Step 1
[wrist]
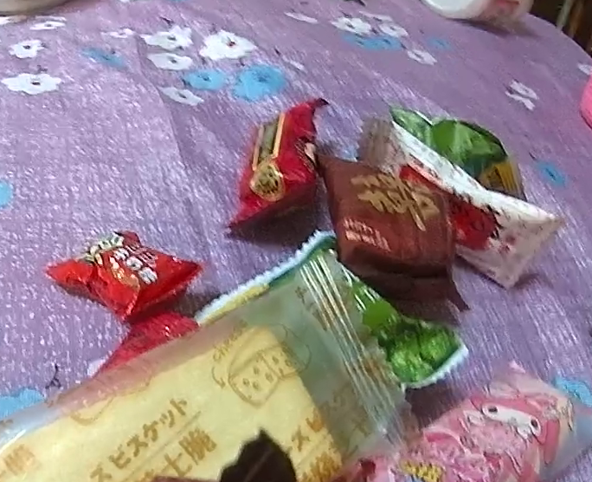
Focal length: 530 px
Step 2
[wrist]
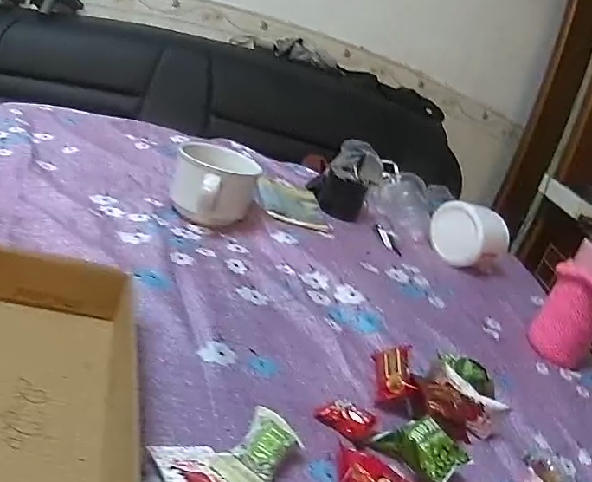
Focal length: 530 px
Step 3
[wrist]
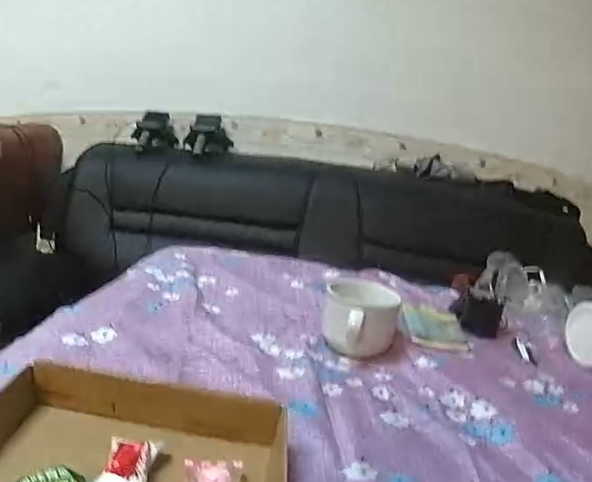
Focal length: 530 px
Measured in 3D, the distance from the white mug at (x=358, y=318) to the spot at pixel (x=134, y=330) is 9 inches.
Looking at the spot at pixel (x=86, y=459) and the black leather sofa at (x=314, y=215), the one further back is the black leather sofa at (x=314, y=215).
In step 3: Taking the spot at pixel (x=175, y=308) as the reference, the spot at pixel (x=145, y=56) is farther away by 49 inches.
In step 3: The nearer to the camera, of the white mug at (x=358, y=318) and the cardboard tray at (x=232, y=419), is the cardboard tray.
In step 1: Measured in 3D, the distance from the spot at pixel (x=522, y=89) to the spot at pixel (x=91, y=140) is 12 inches.
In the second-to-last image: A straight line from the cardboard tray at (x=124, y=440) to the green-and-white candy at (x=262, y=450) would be 3 inches long.
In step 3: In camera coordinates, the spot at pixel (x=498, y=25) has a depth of 69 inches.
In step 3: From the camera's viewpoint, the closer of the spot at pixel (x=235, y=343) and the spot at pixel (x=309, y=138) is the spot at pixel (x=235, y=343).
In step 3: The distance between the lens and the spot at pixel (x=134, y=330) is 21 inches.
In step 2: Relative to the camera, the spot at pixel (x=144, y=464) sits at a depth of 9 inches.
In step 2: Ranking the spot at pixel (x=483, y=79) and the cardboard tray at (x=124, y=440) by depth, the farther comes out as the spot at pixel (x=483, y=79).
